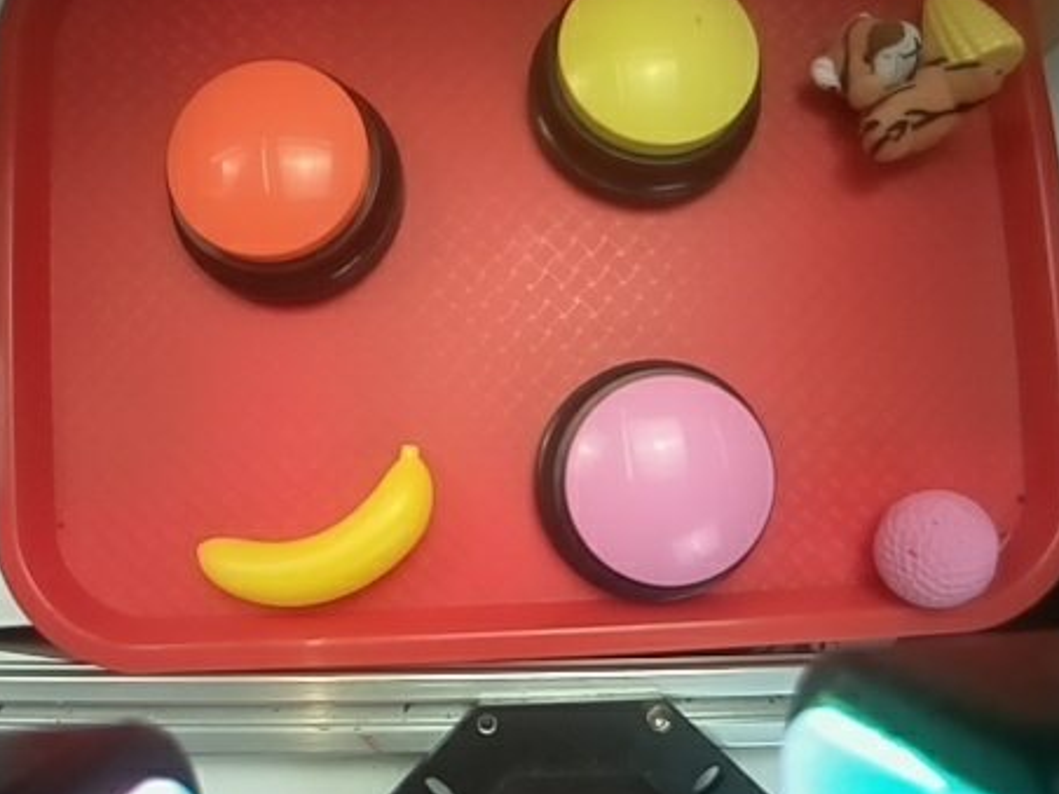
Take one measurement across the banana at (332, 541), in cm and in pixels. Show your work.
True size ≈ 8.0 cm
Opposite edges: (227, 592), (434, 493)
Size in pixels = √((434 − 227)² + (592 − 493)²) = 229 px
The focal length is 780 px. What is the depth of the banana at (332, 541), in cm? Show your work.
Distance from the camera = focal length × true size ÷ size in pixels = 780 × 8.0 ÷ 229 = 27.2 cm
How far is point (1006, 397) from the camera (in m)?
0.299
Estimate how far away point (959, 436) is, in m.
0.297
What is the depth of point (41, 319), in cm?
28.6
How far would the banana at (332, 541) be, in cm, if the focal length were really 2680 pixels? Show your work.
Distance from the camera = focal length × true size ÷ size in pixels = 2680 × 8.0 ÷ 229 = 93.6 cm
